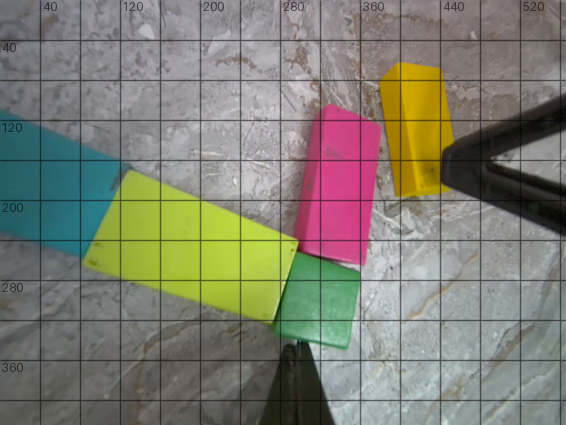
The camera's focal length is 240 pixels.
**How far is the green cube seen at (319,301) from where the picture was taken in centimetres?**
8.7

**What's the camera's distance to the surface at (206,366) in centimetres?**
8.8

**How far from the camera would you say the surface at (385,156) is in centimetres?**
12.1

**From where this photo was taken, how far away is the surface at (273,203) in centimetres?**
10.2

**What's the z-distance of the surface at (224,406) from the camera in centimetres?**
8.8

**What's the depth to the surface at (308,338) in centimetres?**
8.4

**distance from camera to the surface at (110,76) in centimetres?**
9.1

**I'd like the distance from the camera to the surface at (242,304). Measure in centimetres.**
7.9

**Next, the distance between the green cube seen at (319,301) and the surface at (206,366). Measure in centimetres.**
4.7

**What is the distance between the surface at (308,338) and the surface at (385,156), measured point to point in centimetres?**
9.0

